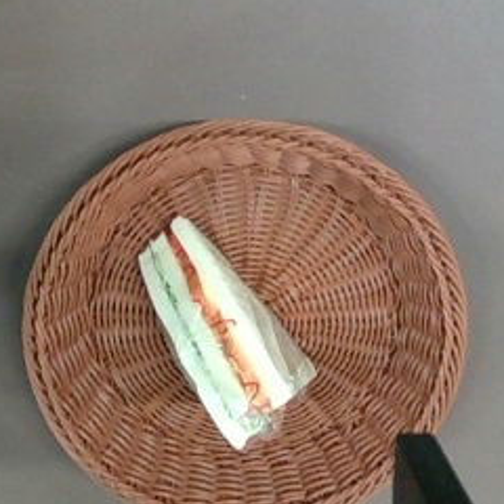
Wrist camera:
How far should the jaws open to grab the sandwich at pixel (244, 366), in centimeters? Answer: 6.1cm
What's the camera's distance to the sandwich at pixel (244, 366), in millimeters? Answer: 484mm
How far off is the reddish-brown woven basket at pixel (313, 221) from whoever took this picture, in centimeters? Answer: 56.0cm
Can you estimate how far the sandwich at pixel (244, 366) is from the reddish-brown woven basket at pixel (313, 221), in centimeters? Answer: 12.1cm
